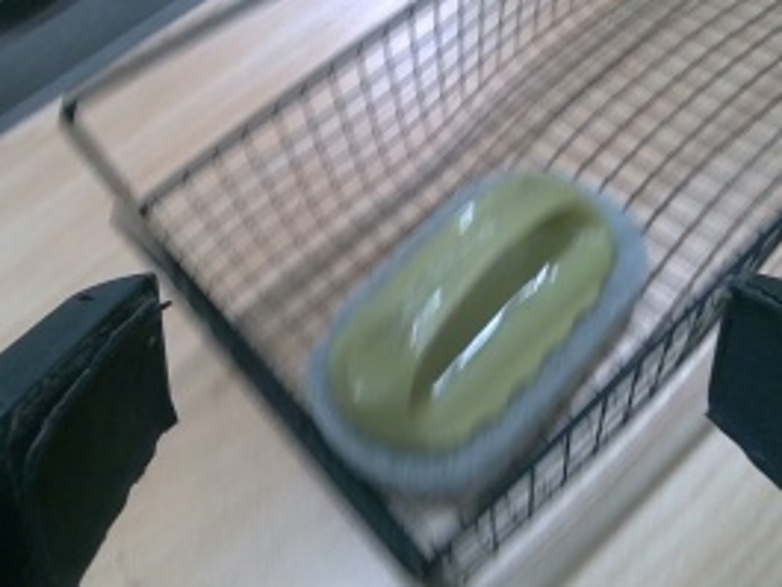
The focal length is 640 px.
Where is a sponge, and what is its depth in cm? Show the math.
Position in the image: (476, 328)
Edges: (347, 462), (608, 201)
Apparent size = sqrt((608 - 347)^2 + (462 - 201)^2) = 369 px
True size: about 12.9 cm
Distance = focal length * true size / apparent size = 640 * 12.9 / 369 = 22.4 cm
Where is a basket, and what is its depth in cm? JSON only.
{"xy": [674, 57], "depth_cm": 29.7}
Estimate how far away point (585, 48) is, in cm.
31.3
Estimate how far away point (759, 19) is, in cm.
29.9
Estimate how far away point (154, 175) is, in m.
0.329
